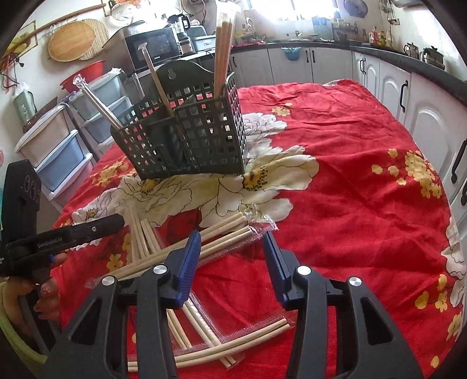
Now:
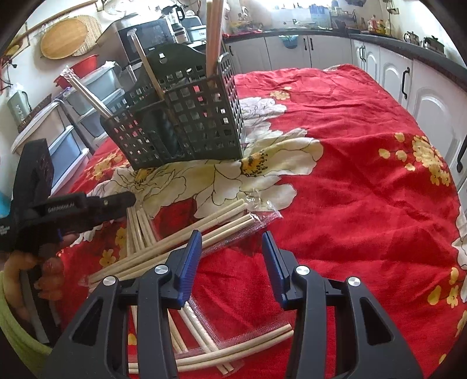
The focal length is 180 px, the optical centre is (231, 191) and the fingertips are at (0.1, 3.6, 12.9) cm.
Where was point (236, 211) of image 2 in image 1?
[236, 222]
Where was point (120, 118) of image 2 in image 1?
[130, 130]
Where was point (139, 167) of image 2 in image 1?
[146, 177]
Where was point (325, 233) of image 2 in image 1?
[317, 243]
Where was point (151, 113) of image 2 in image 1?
[161, 128]
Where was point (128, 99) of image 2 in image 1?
[137, 111]
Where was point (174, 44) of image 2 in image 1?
[182, 59]
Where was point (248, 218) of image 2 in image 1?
[247, 230]
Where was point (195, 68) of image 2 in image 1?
[202, 85]
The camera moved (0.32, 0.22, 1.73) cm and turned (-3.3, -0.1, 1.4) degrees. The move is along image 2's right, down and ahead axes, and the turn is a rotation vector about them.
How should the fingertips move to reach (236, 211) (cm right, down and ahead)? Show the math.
Same point in image 1: (236, 222)
Lens distortion: small
With the camera's turn undone = (236, 222) rotated by (3.3, 0.1, -1.4) degrees = (237, 211)
Shift in x = 237 - 236 = 1 px, too small to triangulate
Estimated depth ≈ 16.3 cm
Right of the camera = (x - centre x) * depth / focal length = (236 - 231) * 16.3 / 180 = 0.5 cm
Down from the camera = (y - centre y) * depth / focal length = (211 - 191) * 16.3 / 180 = 1.8 cm
Offset = (right, down, depth) - fingertips = (0.5, 1.8, 16.3) - (0.1, 3.6, 12.9) = (0.4, -1.8, 3.4) cm
Between the fingers? no
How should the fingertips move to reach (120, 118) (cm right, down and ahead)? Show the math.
Same point in image 1: (130, 130)
Lens distortion: too large to triangulate
Estimated depth ≈ 17.8 cm
Right of the camera ≈ -13.8 cm
Down from the camera ≈ -9.1 cm
Offset = (right, down, depth) - fingertips = (-13.8, -9.1, 17.8) - (0.1, 3.6, 12.9) = (-13.9, -12.7, 4.9) cm
Between the fingers? no
